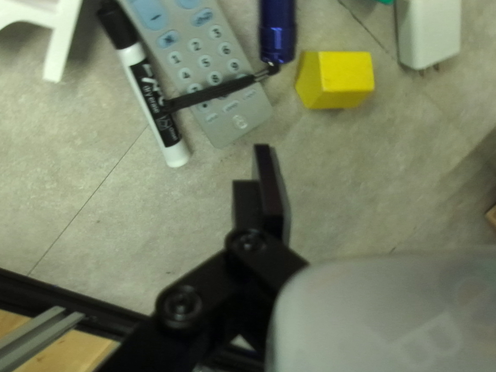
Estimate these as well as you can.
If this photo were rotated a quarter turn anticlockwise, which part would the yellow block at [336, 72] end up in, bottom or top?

top

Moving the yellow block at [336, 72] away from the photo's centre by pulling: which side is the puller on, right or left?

right

